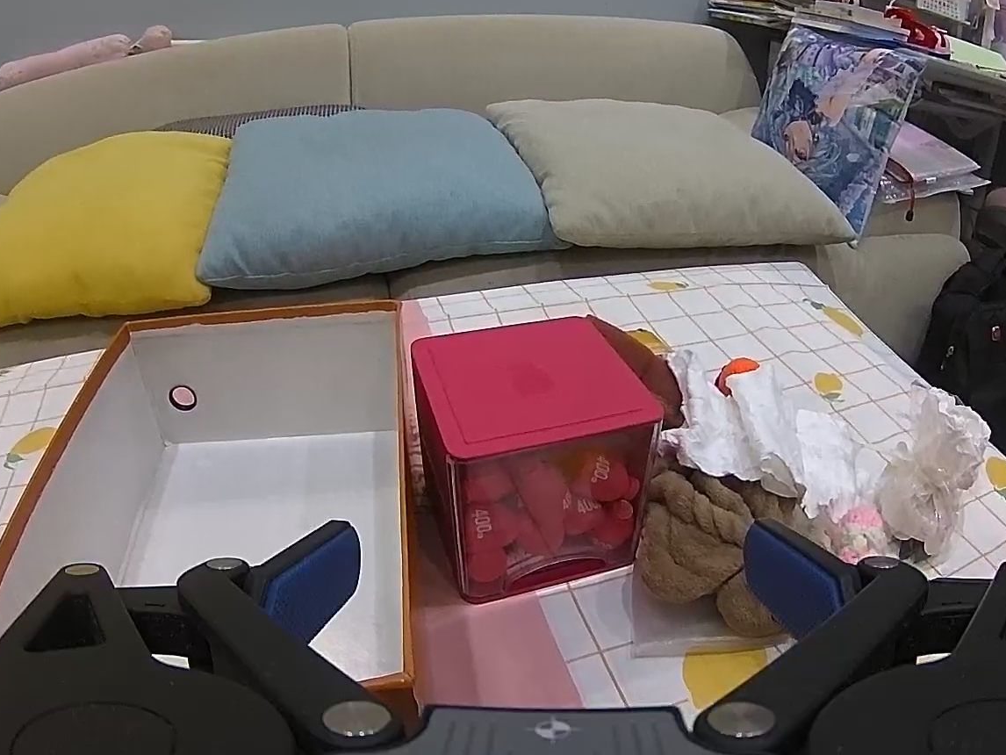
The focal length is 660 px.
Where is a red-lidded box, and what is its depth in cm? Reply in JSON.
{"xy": [536, 425], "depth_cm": 33.7}
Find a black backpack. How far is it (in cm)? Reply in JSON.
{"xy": [980, 350], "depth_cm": 90.2}
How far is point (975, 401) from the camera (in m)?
0.901
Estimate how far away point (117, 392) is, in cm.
38.7
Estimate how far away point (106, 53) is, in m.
1.114
